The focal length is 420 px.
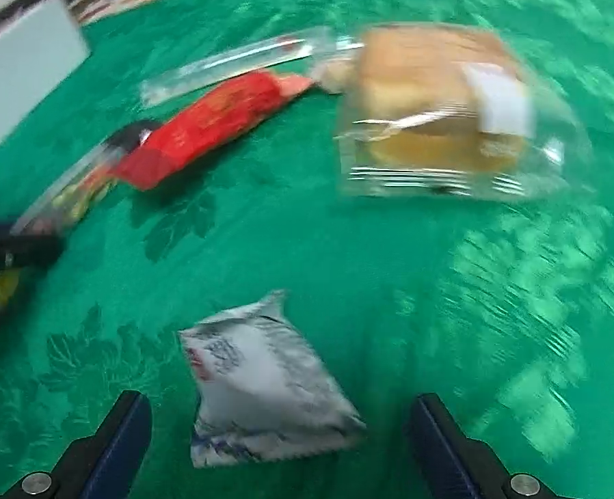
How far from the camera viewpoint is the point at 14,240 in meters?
0.176

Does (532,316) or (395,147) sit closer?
(532,316)

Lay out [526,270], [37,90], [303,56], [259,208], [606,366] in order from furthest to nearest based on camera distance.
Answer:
1. [37,90]
2. [303,56]
3. [259,208]
4. [526,270]
5. [606,366]

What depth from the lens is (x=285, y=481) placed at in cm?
11.2

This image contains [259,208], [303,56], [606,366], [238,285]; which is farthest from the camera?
[303,56]

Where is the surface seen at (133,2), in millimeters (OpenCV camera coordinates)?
(-457, -698, 948)

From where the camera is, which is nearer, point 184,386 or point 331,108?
point 184,386

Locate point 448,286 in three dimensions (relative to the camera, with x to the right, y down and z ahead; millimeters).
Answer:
(51, 13, 144)

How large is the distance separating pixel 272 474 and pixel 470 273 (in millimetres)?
98

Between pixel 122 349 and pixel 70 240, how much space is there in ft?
0.290

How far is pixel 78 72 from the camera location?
41.2 centimetres

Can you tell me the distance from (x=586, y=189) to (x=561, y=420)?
109 millimetres

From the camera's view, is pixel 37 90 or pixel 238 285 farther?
pixel 37 90

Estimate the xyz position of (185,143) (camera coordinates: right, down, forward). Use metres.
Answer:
(-0.058, -0.053, 0.196)

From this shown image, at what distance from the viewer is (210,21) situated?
39.6cm

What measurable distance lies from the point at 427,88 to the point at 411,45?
0.097 ft

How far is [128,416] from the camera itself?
91mm

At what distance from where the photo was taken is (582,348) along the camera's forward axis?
0.118 m

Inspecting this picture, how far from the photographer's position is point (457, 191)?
0.166 m

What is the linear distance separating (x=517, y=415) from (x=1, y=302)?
0.795 ft

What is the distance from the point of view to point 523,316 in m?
0.131

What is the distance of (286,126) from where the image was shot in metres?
0.227

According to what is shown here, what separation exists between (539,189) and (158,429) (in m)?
0.176
